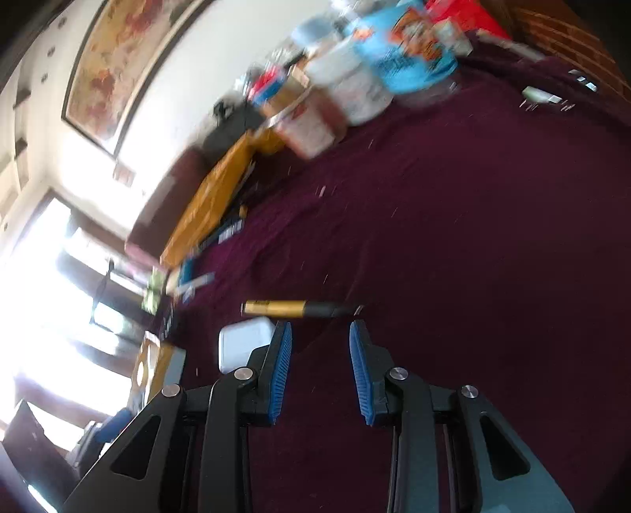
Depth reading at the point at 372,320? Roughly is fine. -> 6 in.
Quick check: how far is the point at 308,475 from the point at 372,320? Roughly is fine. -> Straight line: 5 in.
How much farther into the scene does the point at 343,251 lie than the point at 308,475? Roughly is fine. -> Roughly 3 in.
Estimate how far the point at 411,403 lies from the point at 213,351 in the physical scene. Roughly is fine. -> Best guess: 10 in.
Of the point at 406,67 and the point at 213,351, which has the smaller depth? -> The point at 406,67 is nearer.
